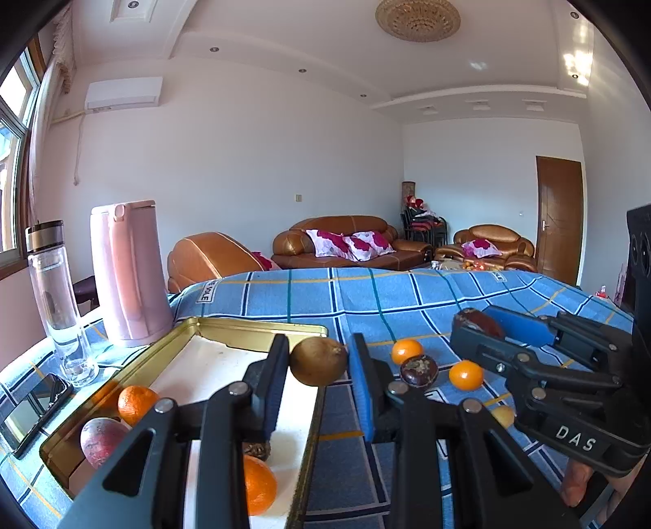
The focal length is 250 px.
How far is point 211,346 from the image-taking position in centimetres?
31.0

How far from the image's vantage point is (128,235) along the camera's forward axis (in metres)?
0.246

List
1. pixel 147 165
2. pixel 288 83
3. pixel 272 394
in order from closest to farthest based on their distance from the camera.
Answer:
pixel 272 394 → pixel 147 165 → pixel 288 83

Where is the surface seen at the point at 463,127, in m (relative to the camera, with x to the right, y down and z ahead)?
(2.560, -2.663, 3.240)

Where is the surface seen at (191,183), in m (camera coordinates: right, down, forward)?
(-1.239, -0.922, 2.073)

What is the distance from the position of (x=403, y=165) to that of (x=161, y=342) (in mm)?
5003

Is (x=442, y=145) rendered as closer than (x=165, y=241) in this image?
No

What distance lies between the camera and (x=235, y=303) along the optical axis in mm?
417

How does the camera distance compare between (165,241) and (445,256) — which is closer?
(165,241)

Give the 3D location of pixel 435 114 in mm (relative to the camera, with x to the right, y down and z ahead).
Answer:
(2065, -2880, 3301)

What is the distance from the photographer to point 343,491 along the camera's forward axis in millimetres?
130

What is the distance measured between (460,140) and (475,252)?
2.177 m

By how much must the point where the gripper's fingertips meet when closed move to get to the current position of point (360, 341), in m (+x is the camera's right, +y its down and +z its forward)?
(0.020, -0.006, -0.020)

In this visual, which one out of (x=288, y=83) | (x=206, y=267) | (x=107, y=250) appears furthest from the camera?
(x=288, y=83)

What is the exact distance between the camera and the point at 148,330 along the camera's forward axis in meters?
0.325

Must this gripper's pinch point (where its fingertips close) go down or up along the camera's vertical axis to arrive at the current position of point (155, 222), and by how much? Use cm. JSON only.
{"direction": "up", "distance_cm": 12.7}

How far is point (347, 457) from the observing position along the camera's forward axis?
0.163 m

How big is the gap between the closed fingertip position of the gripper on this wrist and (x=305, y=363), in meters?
0.023

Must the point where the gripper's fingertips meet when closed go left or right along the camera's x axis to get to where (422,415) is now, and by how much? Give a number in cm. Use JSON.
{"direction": "right", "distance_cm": 3.2}

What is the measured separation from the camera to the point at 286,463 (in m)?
0.152

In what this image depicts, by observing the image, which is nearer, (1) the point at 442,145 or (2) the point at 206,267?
(2) the point at 206,267

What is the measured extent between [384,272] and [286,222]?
2567mm

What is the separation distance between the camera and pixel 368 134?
3.526 meters

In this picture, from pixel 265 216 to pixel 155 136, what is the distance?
1.522 metres

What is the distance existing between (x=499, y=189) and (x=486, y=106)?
140.4 cm

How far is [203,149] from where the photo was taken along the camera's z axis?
2.057 metres

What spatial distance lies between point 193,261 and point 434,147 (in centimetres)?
438.9
